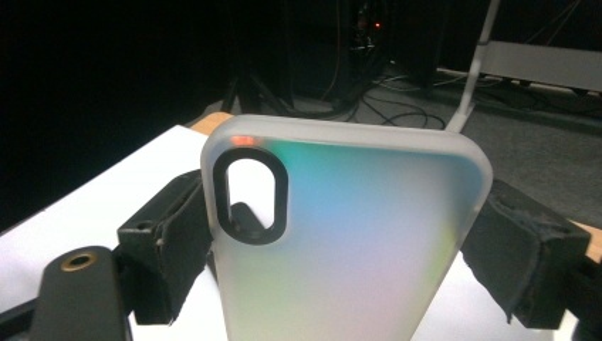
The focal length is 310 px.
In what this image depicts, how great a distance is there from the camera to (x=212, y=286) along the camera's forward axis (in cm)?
33.5

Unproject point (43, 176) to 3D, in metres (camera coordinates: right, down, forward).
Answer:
(-0.842, 0.023, 1.005)

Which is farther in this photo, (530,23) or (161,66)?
(530,23)

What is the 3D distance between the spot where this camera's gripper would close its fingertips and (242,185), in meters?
0.35

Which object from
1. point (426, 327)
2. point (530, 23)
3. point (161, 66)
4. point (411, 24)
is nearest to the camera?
point (426, 327)

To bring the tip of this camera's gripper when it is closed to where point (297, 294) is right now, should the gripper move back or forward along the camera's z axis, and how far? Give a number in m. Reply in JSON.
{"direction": "back", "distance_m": 0.018}

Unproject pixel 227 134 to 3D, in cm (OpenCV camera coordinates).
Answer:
(-1.6, -0.8, 7.0)

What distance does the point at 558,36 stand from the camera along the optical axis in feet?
4.52

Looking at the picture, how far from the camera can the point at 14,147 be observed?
3.004 feet

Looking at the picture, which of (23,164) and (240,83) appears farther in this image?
(240,83)

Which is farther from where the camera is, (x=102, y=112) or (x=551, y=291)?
(x=102, y=112)

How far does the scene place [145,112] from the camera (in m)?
1.26

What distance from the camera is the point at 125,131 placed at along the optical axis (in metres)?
1.20

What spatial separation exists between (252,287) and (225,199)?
3.2 cm

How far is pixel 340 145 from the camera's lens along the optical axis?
6.9cm

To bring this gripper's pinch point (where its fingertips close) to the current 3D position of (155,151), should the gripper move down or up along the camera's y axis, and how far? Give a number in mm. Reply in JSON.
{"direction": "up", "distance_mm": 39}

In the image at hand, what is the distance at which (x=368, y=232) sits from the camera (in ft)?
0.27

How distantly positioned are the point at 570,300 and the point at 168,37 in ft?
4.74

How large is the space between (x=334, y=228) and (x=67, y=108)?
3.989 feet

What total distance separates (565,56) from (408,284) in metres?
1.61

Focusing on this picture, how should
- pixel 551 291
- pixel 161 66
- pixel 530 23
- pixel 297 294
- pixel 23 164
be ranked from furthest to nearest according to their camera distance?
pixel 530 23, pixel 161 66, pixel 23 164, pixel 297 294, pixel 551 291

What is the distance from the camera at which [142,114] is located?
4.099 feet

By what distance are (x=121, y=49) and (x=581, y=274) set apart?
1326 mm

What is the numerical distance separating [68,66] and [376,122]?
1345 mm

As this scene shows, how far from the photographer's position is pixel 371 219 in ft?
0.26

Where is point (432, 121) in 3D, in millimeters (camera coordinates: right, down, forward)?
(698, -256, 1627)

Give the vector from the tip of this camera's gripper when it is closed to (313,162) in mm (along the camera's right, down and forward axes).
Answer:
(-6, -8, -41)
